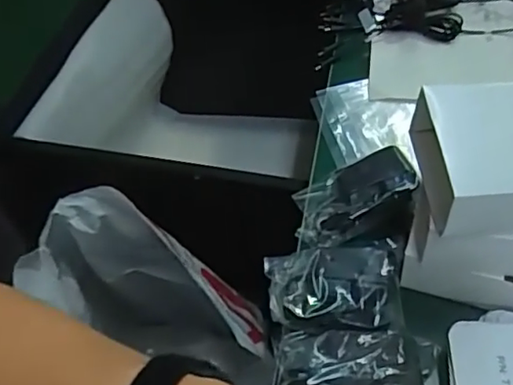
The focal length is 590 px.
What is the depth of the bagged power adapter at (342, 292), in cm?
51.3
